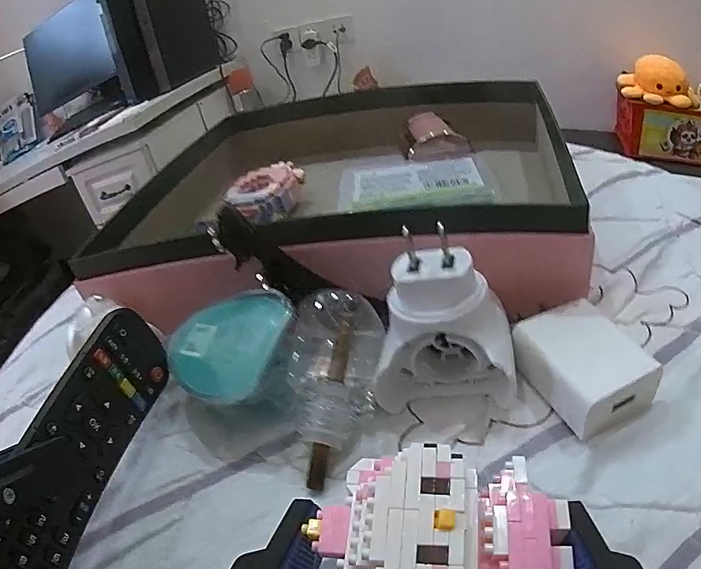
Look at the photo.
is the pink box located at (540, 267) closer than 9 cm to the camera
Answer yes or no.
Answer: No
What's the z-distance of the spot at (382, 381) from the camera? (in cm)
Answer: Roughly 17.8 cm from the viewpoint.
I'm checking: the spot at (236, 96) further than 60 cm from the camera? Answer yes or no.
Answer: Yes
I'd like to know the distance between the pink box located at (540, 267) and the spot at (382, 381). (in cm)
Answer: Estimated: 8.3 cm.
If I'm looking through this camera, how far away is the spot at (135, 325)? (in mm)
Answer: I'd estimate 202 mm.
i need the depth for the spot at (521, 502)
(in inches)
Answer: 3.4 in.
